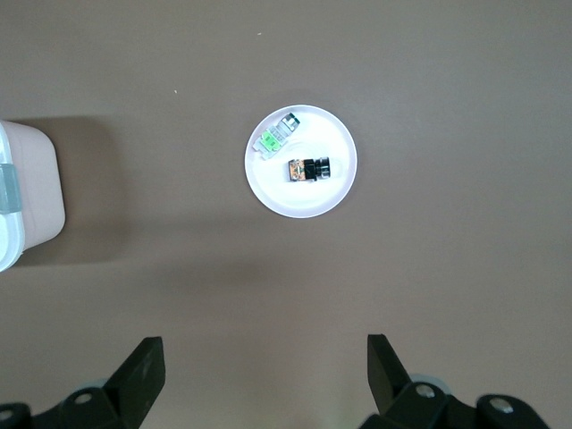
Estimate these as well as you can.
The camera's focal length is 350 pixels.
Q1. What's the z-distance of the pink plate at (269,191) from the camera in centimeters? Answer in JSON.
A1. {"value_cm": 59.2}

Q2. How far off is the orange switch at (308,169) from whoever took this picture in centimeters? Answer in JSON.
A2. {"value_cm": 56.9}

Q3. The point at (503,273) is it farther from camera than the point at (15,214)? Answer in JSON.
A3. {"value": true}

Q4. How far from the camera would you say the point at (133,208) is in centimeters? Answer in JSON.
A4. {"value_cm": 60.9}

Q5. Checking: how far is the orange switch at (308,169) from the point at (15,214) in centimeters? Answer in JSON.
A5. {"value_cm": 42.3}

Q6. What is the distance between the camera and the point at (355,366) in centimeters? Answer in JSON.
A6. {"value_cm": 64.1}

